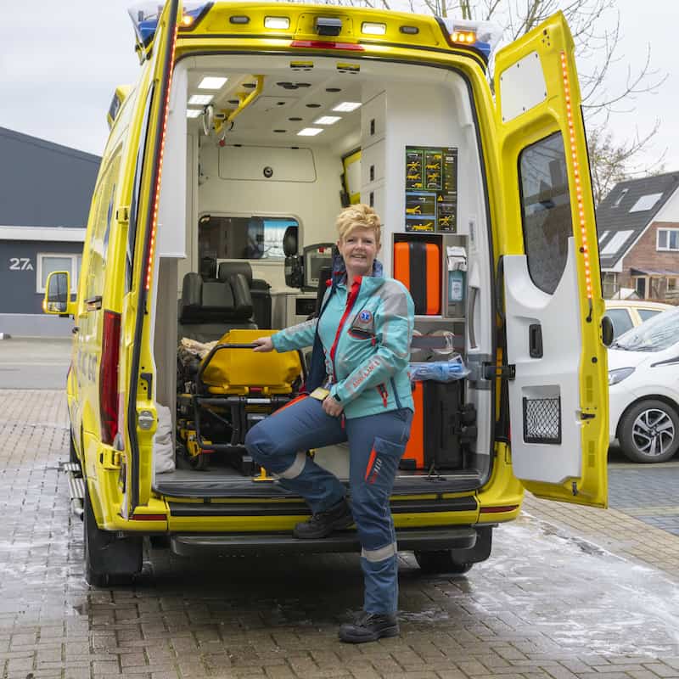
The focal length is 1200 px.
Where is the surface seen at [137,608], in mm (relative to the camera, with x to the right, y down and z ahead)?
(-1002, 1333, 5922)

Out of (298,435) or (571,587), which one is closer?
(298,435)

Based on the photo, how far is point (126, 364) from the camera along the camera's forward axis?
5117 mm

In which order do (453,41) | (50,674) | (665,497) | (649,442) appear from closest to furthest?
(50,674), (453,41), (665,497), (649,442)

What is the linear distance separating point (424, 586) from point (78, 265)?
105 ft

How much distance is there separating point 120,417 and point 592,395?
2053mm

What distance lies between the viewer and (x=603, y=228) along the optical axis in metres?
56.7

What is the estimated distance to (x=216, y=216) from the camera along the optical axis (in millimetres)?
10797

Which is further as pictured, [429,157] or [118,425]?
[429,157]

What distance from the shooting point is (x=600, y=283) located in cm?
518

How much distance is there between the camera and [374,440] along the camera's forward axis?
5262 millimetres

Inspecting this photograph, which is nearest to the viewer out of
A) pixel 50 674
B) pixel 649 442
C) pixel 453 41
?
pixel 50 674

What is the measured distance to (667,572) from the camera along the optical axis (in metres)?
7.11

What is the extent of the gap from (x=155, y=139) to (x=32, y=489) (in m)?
5.15

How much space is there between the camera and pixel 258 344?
595 cm

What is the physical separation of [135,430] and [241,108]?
4.16 meters

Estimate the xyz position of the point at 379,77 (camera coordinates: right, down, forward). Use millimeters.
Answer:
(209, -1357, 6203)

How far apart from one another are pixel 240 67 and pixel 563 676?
322cm

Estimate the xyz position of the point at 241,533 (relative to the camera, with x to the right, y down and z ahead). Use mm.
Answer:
(-447, 885, 5461)

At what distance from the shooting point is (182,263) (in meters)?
9.72

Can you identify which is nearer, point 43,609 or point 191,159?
point 43,609

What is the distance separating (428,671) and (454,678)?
0.42 feet

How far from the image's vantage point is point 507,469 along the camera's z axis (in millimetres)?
5828
